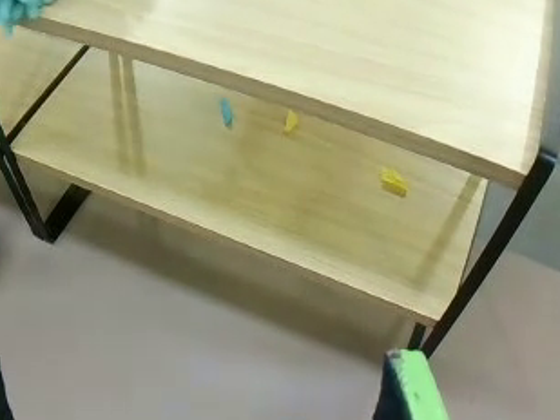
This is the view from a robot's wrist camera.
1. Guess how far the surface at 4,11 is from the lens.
37.1 cm or so.
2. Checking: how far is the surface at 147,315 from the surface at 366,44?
approx 38.0 cm
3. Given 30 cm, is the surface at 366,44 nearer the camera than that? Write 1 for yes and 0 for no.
0
